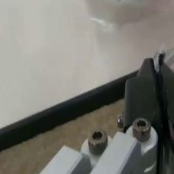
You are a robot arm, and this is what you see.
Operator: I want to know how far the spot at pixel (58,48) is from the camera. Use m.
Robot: 0.441 meters.
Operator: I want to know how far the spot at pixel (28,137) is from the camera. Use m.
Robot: 0.551 meters.
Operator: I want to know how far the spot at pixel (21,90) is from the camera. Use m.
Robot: 0.480 meters.
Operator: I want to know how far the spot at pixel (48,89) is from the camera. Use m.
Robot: 0.493 meters.
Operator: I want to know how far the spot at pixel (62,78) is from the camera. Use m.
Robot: 0.484 meters.
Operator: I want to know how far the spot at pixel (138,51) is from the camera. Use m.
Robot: 0.480 meters.
